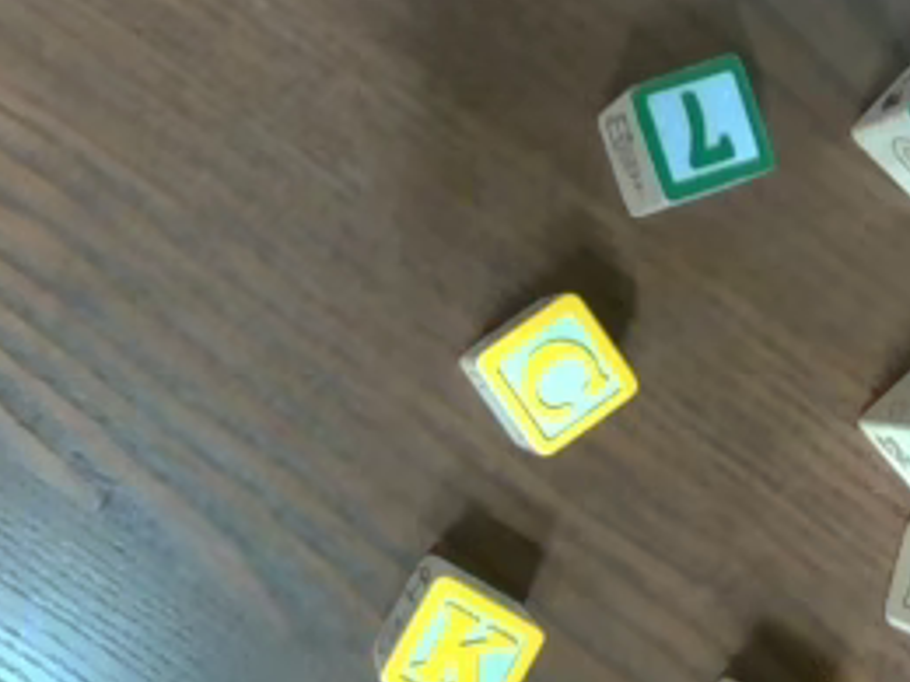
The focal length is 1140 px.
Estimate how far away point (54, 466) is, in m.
0.30
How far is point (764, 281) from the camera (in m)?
0.31
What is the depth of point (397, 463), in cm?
30.2
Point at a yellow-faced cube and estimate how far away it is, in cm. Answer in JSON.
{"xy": [551, 372], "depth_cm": 27.5}
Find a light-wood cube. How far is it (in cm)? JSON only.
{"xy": [684, 124], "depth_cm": 27.9}
